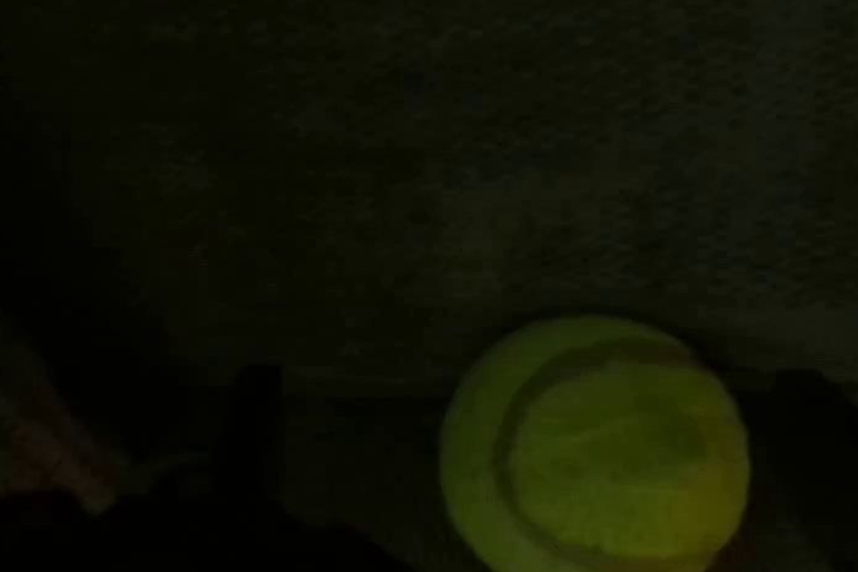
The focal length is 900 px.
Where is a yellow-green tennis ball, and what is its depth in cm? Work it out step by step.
Position in the image: (593, 461)
Opposite edges: (441, 447), (748, 466)
Apparent size = sqrt((748 - 441)**2 + (466 - 447)**2) = 308 px
Real size ~ 5.8 cm
Depth = focal length * real size / apparent size = 900 * 5.8 / 308 = 16.9 cm
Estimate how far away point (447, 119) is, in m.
0.167
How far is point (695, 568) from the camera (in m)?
0.171
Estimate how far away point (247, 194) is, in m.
0.187
